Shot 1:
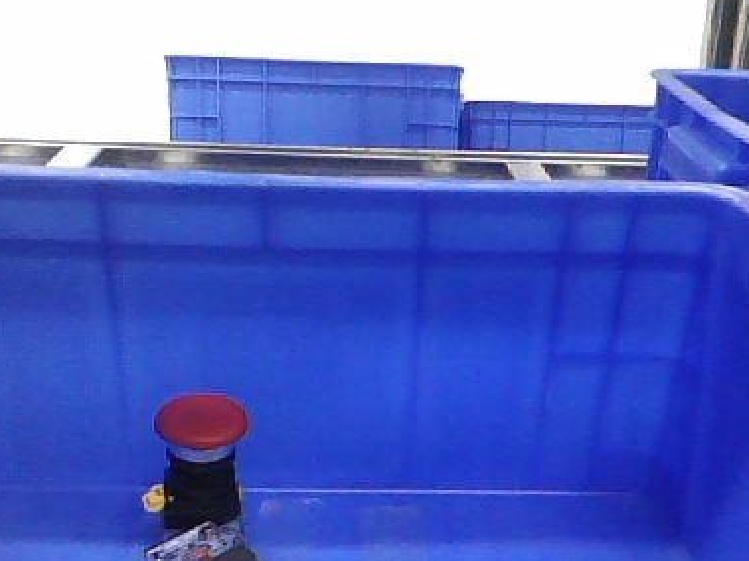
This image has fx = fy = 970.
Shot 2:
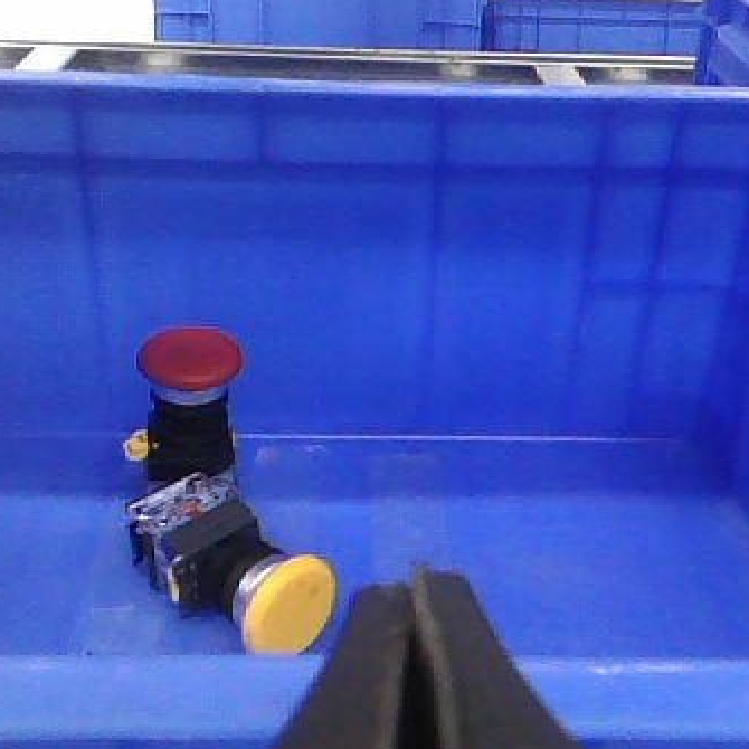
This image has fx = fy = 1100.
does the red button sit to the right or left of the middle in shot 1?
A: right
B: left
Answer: B
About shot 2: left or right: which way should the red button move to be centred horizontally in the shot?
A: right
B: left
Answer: A
